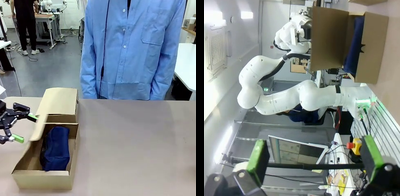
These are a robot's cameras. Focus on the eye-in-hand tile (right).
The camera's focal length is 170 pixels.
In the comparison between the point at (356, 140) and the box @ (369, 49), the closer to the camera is the box @ (369, 49).
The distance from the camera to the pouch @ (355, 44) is 54.4 cm.
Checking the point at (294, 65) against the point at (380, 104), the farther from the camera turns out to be the point at (294, 65).
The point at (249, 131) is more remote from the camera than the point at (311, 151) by 257.5 cm.
